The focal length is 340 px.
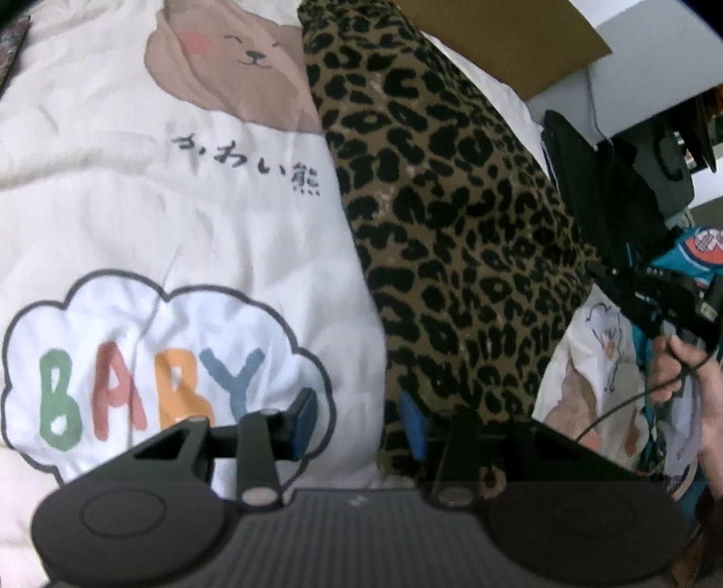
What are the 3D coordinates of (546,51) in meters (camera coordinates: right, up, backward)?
(0.292, 0.418, -0.355)

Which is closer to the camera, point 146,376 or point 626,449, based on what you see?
point 146,376

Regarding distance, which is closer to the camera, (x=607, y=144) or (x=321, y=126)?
(x=321, y=126)

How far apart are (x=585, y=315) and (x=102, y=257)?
442mm

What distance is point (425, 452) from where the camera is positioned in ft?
0.308

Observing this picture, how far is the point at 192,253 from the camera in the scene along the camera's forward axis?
148mm

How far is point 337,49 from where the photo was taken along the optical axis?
204 millimetres

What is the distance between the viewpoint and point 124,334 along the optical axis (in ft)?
0.407

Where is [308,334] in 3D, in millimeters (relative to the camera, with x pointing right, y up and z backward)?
(-27, -9, -167)

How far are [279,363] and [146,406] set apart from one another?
6.7 centimetres

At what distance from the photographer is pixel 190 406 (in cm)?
13.1

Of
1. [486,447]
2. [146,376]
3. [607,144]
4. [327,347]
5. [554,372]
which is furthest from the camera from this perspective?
[607,144]

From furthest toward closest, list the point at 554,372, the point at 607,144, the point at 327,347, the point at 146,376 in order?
the point at 607,144 > the point at 554,372 > the point at 327,347 > the point at 146,376

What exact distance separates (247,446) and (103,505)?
0.042 metres

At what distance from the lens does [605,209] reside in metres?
0.466

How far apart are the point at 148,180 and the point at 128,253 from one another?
42 mm

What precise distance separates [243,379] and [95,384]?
0.233 ft

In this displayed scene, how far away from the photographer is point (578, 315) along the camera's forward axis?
32.6 centimetres

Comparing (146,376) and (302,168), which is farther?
(302,168)

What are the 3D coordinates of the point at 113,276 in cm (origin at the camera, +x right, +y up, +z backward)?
(-11.6, 1.8, -12.6)

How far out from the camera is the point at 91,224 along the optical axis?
12.2 centimetres

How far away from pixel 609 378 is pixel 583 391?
0.095 m

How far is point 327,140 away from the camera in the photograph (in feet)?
0.658
